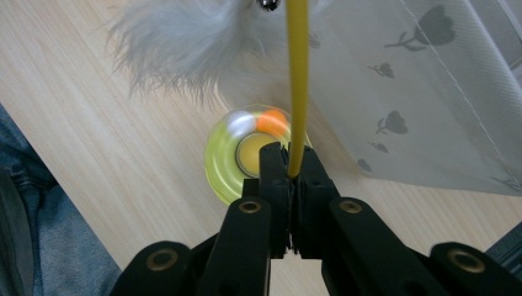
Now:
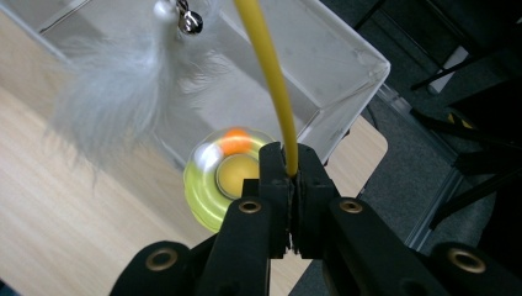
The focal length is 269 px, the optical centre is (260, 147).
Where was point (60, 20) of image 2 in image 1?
out of view
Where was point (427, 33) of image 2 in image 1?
out of view
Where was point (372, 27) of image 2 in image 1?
out of view
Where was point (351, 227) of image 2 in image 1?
on the gripper
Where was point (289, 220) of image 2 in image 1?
on the gripper
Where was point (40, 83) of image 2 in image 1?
out of view
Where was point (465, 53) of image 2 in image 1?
out of view
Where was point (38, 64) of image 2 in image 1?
out of view
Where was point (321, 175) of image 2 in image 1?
on the gripper
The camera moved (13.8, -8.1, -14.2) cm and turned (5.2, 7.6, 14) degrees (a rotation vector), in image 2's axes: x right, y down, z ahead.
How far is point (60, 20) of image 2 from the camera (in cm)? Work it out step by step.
Same point in image 1: out of view, so can't triangulate
Depth by eye ≈ 46.0 cm
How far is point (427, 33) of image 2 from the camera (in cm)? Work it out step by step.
Same point in image 1: out of view, so can't triangulate
Depth by eye ≈ 142.4 cm
